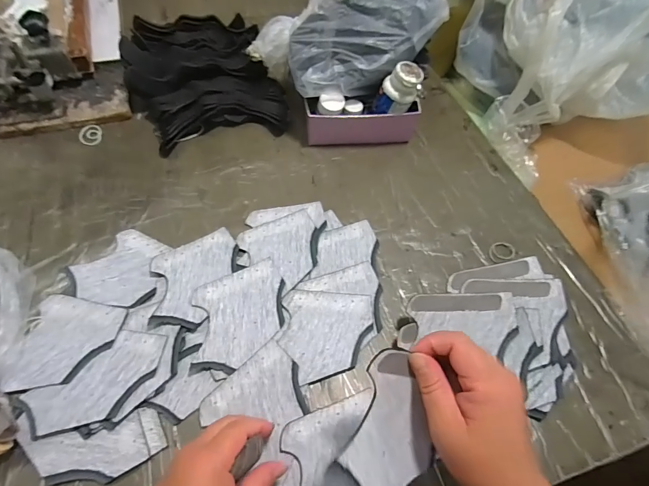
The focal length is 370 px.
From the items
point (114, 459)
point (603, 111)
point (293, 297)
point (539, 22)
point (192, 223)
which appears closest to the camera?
point (114, 459)

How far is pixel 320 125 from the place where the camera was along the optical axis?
0.563 m

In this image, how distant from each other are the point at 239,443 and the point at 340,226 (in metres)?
0.298

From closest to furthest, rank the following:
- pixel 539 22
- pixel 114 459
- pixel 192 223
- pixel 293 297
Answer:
pixel 114 459
pixel 293 297
pixel 192 223
pixel 539 22

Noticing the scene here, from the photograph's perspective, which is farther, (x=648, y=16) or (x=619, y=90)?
(x=619, y=90)

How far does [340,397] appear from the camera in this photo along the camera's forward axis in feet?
1.272

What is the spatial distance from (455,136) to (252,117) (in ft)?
1.083

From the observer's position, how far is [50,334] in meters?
0.389

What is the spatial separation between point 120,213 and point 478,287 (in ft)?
1.512

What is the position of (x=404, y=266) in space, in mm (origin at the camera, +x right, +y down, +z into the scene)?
(102, 31, 484)

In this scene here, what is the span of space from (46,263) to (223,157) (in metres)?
0.272

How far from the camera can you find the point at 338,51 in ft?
1.680

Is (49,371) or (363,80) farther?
(363,80)

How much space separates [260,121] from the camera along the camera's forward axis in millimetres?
595

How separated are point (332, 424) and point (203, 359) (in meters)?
0.151

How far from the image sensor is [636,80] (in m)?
0.602

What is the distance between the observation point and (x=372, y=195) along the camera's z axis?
1.770 feet

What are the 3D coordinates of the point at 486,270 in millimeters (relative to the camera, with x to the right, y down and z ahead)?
(178, 30, 415)

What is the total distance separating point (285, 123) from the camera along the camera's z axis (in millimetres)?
591

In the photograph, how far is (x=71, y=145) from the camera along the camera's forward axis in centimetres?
54.1

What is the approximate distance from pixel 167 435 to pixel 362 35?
0.539 meters

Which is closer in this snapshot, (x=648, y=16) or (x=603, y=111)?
(x=648, y=16)

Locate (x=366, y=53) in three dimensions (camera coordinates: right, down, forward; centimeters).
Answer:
(5.6, -26.0, 51.0)
